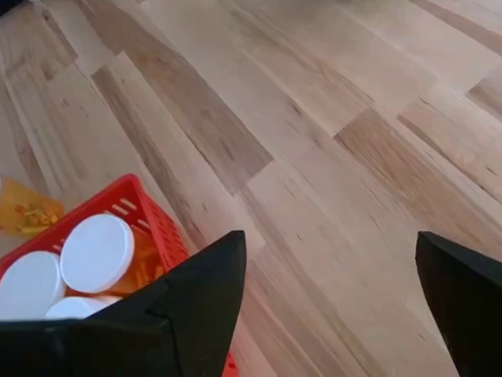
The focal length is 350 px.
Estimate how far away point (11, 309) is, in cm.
19.7
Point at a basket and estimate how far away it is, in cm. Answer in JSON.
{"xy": [123, 200], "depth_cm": 23.4}
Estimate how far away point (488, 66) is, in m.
0.257
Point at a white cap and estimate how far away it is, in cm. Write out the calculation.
Pixel: (98, 249)
Endpoints: (79, 290), (115, 217)
Apparent span = √((115 - 79)² + (290 - 217)²) = 81 px
Physical span ≈ 4.3 cm
Distance from the camera = focal length × physical span / apparent span = 350 × 4.3 / 81 = 18.6 cm
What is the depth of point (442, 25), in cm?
28.1
